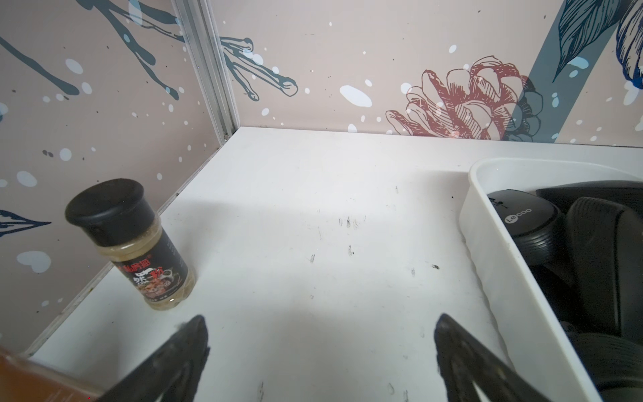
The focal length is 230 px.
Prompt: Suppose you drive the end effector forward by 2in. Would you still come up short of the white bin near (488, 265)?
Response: Yes.

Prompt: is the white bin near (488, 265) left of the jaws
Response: No.

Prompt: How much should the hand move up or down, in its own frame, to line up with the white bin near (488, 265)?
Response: 1.7in down.

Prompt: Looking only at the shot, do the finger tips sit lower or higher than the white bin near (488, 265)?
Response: Lower.

